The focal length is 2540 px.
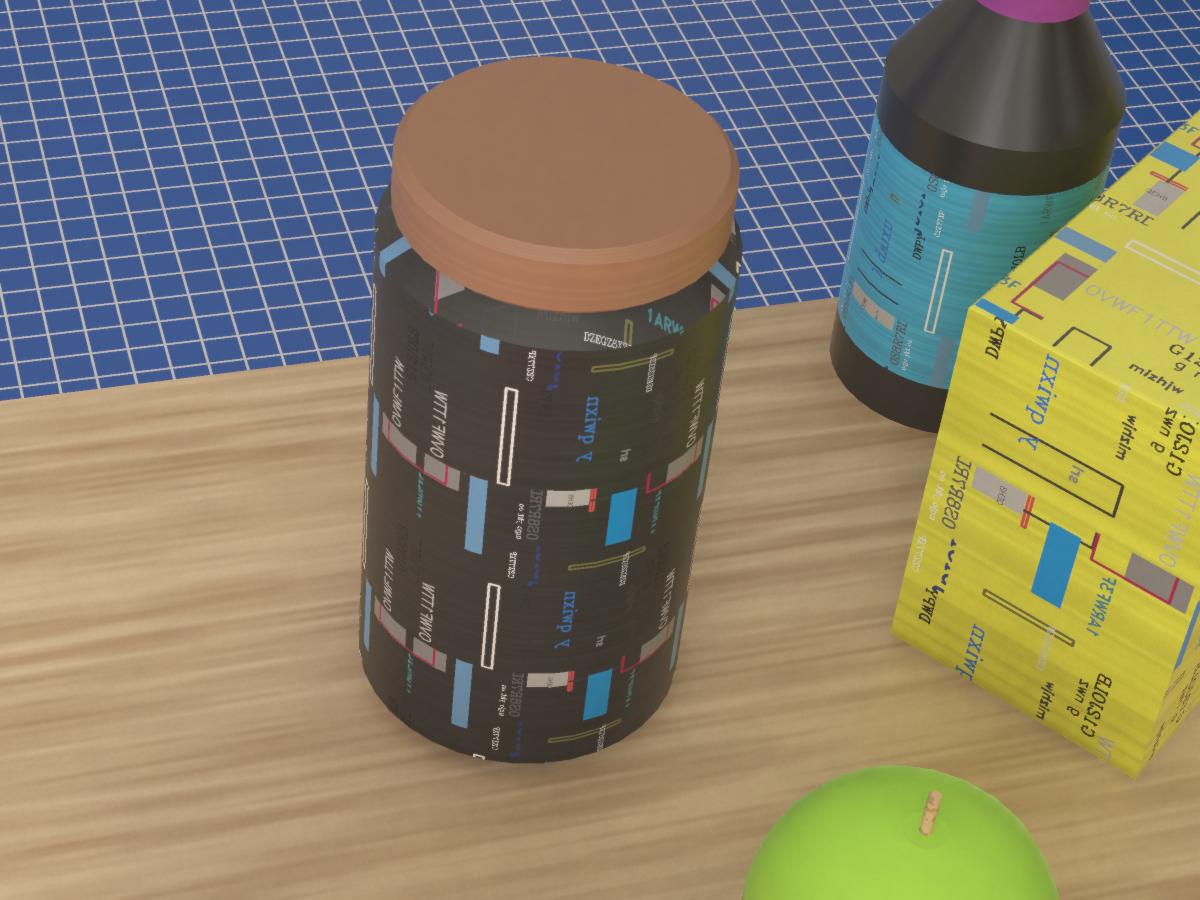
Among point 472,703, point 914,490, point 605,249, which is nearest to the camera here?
point 605,249

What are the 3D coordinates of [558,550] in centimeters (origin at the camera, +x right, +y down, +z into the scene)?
(-0.8, 2.0, 50.5)

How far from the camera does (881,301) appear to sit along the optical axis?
2.080 feet

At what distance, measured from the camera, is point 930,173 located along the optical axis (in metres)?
0.60

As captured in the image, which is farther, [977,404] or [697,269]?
[977,404]

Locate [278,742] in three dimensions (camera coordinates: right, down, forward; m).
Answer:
(-0.070, 0.064, 0.554)

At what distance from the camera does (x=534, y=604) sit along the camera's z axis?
0.52m

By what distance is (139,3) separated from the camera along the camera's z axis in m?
1.90

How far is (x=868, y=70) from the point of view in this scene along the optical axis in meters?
1.92

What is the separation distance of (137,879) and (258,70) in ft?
4.55

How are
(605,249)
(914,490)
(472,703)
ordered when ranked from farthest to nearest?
(914,490) > (472,703) > (605,249)

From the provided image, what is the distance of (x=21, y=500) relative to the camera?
1.974 feet

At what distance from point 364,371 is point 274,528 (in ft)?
0.20

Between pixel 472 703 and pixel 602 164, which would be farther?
pixel 472 703

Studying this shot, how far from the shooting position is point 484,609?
20.37 inches

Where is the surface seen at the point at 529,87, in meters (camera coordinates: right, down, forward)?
(-0.014, -0.071, 0.497)

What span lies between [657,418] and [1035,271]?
10.0cm

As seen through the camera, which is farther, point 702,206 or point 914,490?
point 914,490

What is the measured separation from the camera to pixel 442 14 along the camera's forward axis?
1928 millimetres

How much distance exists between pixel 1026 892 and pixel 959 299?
0.19 meters

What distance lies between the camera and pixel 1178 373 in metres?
0.52

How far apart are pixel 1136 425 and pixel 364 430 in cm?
20.3

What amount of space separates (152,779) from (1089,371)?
215 mm
